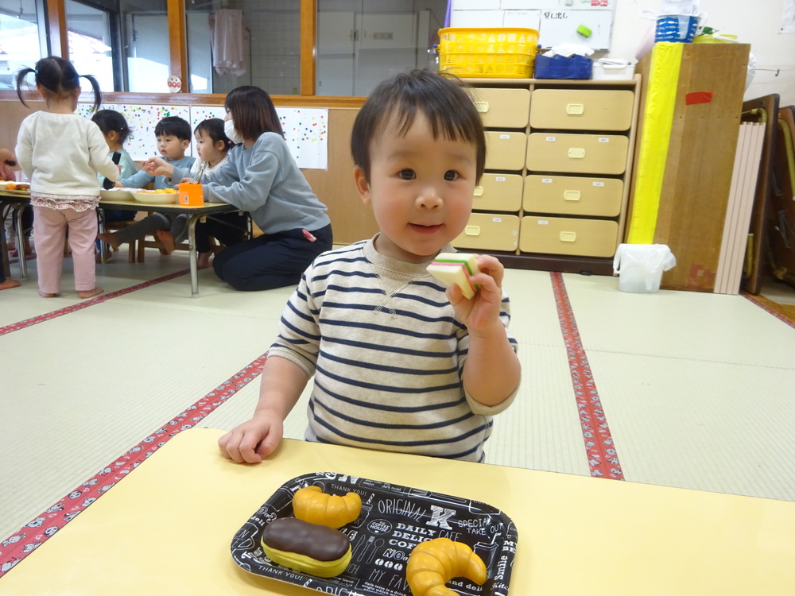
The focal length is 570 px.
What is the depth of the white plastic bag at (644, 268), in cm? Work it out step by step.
Opposite edges: (613, 264), (676, 264)
Real size ~ 32.9 cm
Apparent size = 676 - 613 = 63 px
Depth = focal length * real size / apparent size = 570 * 32.9 / 63 = 297.7 cm
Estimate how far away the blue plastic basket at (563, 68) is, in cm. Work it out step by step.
Opposite edges: (534, 66), (592, 67)
Real size ~ 33.2 cm
Apparent size = sqrt((592 - 534)**2 + (67 - 66)**2) = 58 px
Depth = focal length * real size / apparent size = 570 * 33.2 / 58 = 326.3 cm
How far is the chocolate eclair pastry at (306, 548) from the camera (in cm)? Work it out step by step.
Opposite edges: (262, 534), (350, 559)
Real size ~ 6.1 cm
Apparent size = sqrt((350 - 262)**2 + (559 - 534)**2) = 91 px
Depth = focal length * real size / apparent size = 570 * 6.1 / 91 = 38.2 cm
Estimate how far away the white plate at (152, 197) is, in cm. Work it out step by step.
Opposite edges: (133, 197), (178, 196)
Real size ~ 19.9 cm
Apparent size = sqrt((178 - 133)**2 + (197 - 196)**2) = 45 px
Depth = focal length * real size / apparent size = 570 * 19.9 / 45 = 252.1 cm
